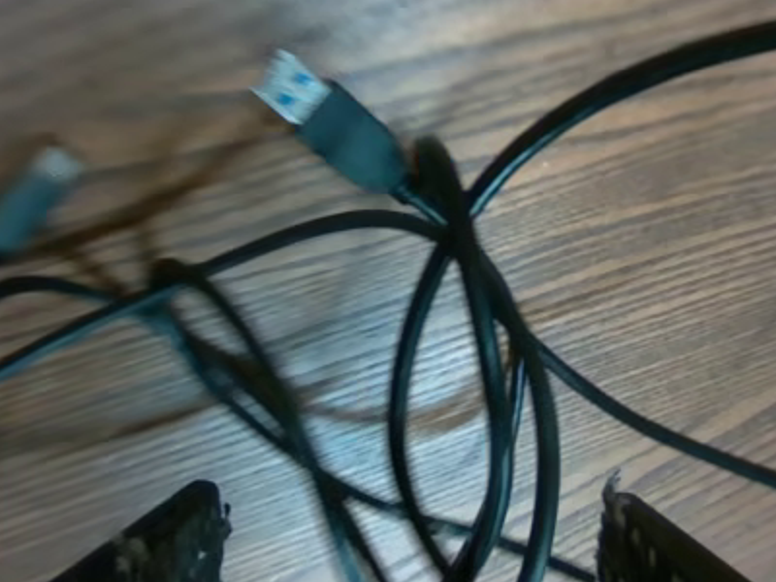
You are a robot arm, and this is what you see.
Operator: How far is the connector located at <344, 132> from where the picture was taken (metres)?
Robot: 0.165 metres
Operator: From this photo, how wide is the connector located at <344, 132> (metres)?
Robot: 0.017 metres
